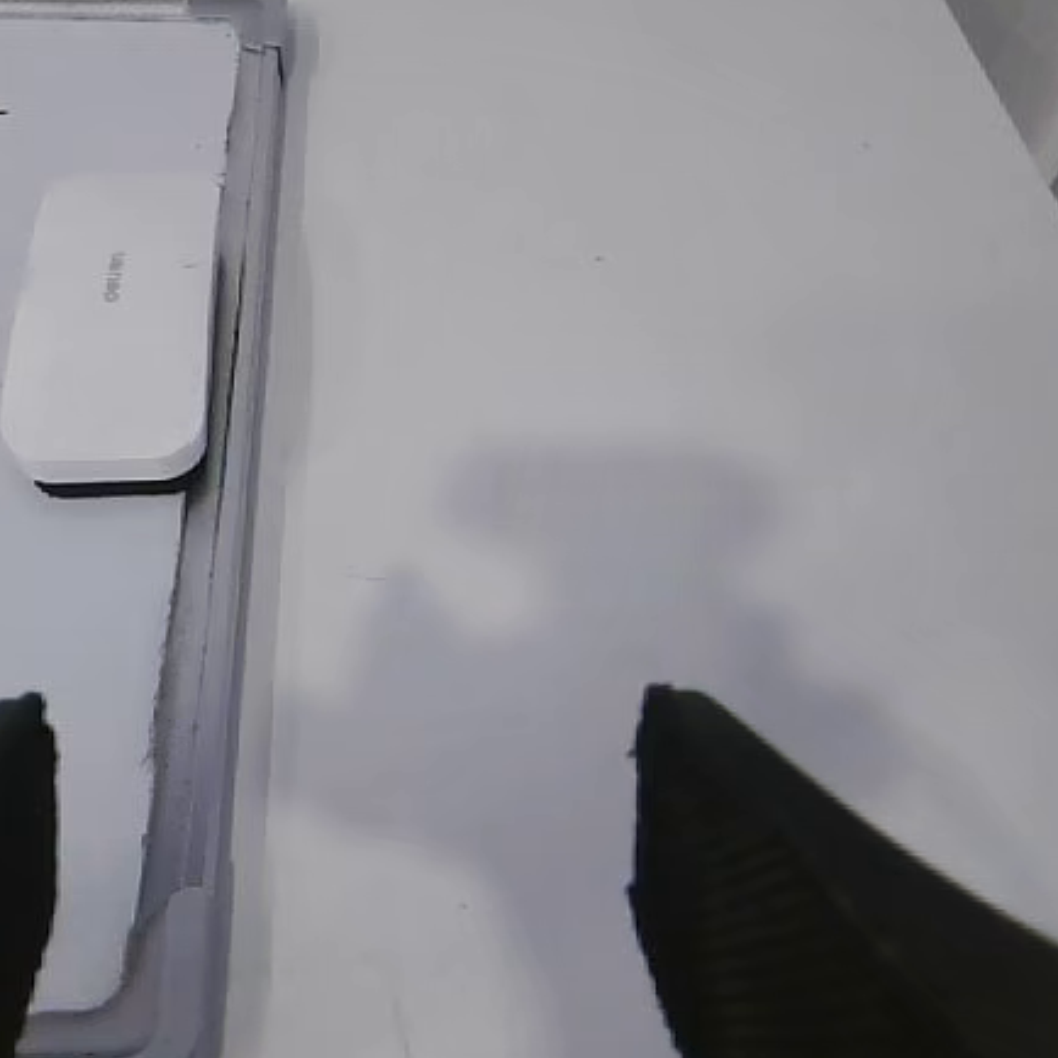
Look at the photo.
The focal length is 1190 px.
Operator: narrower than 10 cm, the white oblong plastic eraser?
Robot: Yep
